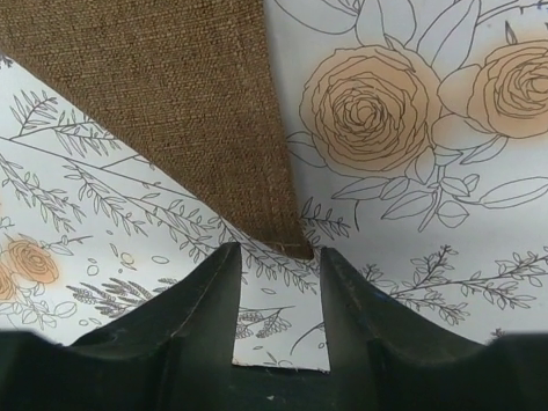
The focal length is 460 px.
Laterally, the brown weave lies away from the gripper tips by 0.04 m to the left.
